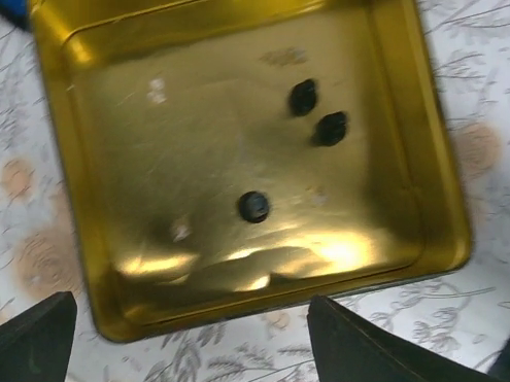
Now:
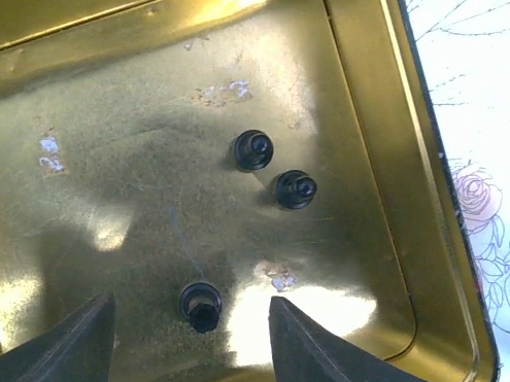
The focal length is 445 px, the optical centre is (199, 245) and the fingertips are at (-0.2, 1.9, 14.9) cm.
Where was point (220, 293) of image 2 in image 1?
[270, 201]
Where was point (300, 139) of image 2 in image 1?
[341, 93]
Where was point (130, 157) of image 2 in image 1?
[213, 97]
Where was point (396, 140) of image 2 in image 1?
[411, 97]
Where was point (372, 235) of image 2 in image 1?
[392, 169]
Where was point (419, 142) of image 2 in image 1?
[426, 99]
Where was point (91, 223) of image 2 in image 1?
[179, 142]
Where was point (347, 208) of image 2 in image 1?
[373, 146]
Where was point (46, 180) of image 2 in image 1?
[151, 109]
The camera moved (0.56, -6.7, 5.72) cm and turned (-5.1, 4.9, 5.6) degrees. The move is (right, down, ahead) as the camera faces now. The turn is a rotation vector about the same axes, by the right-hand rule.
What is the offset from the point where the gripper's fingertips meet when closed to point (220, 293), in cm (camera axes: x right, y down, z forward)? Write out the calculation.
Same point in image 1: (270, 201)
Lens distortion: small
Without the rotation = (270, 201) rotated by (5.1, -4.9, -5.6) degrees = (226, 156)
Shift in y = 156 - 293 = -137 px
Pixels from centre = 156 - 245 = -89 px
Depth = (focal length * move down - pixels from centre * move ahead) / shift = (445 * (-6.7) - (-89) * 5.72) / (-137) = (-2981.5 - (-509.08)) / (-137) = -2472.42 / (-137) = 18.0 cm
Right of the camera = (x - centre x) * depth / focal length = (220 - 199) * 18.0 / 445 = 0.8 cm
Down from the camera = (y - centre y) * depth / focal length = (293 - 245) * 18.0 / 445 = 1.9 cm
Offset = (right, down, depth) - fingertips = (0.8, 1.9, 18.0) - (-0.2, 1.9, 14.9) = (1.0, 0.0, 3.1) cm
Between the fingers? no
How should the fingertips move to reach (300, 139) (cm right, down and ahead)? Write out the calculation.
Same point in image 1: (341, 93)
Lens distortion: small
Without the rotation = (341, 93) rotated by (5.1, -4.9, -5.6) degrees = (287, 40)
Shift in y = 40 - 139 = -99 px
Pixels from centre = 40 - 245 = -205 px
Depth = (focal length * move down - pixels from centre * move ahead) / shift = (445 * (-6.7) - (-205) * 5.72) / (-99) = (-2981.5 - (-1172.6)) / (-99) = -1808.9 / (-99) = 18.3 cm
Right of the camera = (x - centre x) * depth / focal length = (300 - 199) * 18.3 / 445 = 4.2 cm
Down from the camera = (y - centre y) * depth / focal length = (139 - 245) * 18.3 / 445 = -4.4 cm
Offset = (right, down, depth) - fingertips = (4.2, -4.4, 18.3) - (-0.2, 1.9, 14.9) = (4.4, -6.3, 3.4) cm
Between the fingers? no
